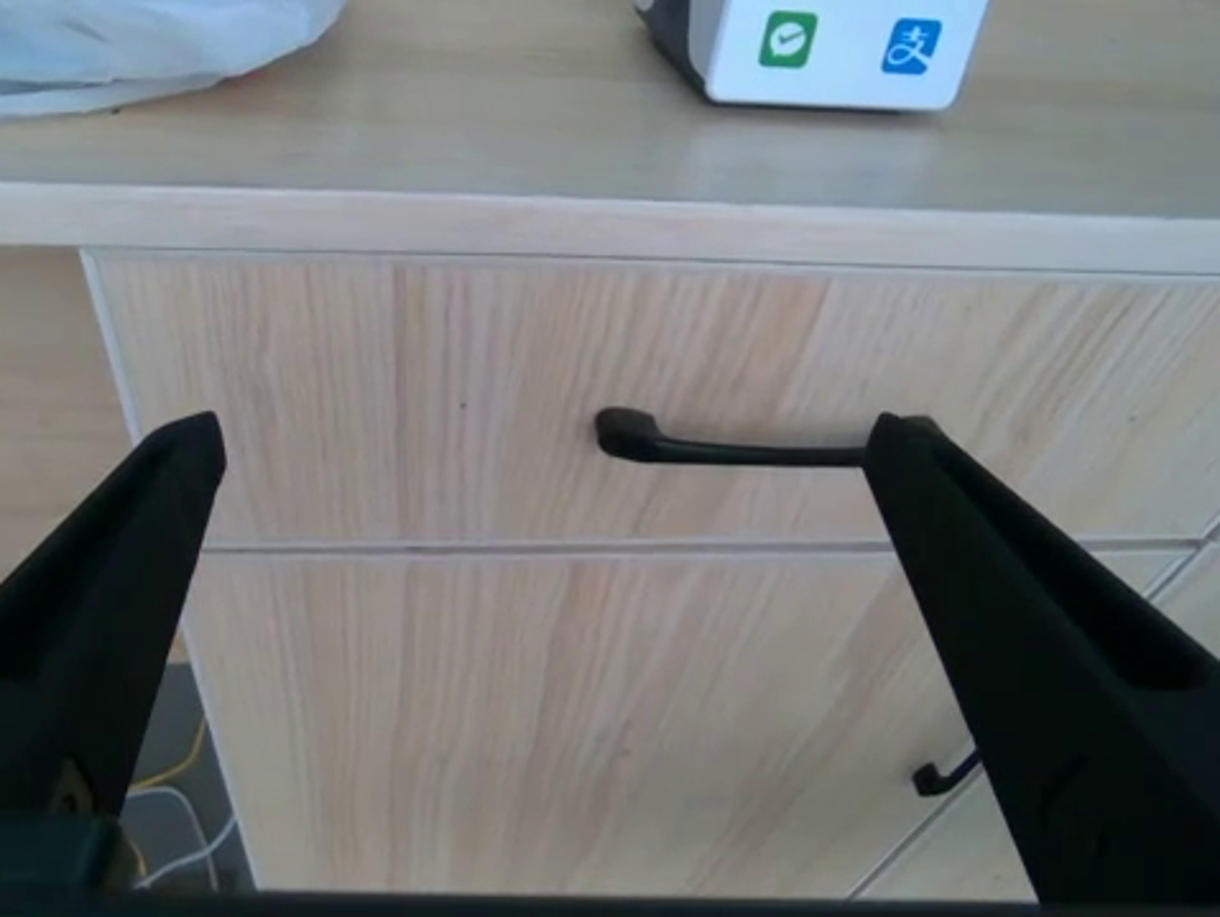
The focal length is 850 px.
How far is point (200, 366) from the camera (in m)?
0.264
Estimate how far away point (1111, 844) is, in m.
0.078
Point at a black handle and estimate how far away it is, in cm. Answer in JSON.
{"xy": [634, 440], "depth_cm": 28.0}
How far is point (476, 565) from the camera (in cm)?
33.9
